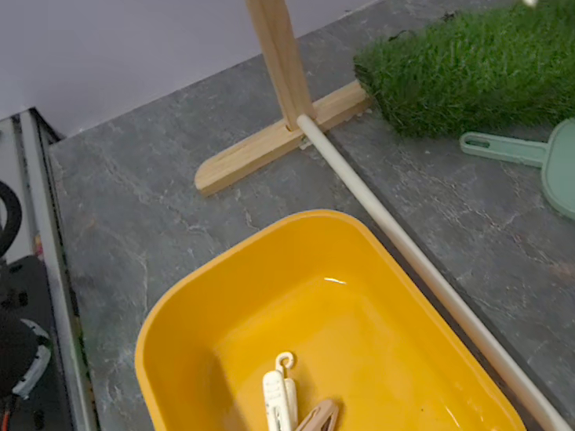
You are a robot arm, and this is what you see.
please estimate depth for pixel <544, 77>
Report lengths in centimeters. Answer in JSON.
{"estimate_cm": 43.0}
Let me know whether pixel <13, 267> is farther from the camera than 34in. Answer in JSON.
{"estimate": false}
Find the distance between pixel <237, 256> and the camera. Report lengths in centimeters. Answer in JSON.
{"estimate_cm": 38.3}
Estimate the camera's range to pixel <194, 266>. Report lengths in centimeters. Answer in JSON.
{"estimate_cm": 47.4}
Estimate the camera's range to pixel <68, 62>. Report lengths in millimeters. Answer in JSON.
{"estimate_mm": 647}
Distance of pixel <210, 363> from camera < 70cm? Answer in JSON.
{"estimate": true}
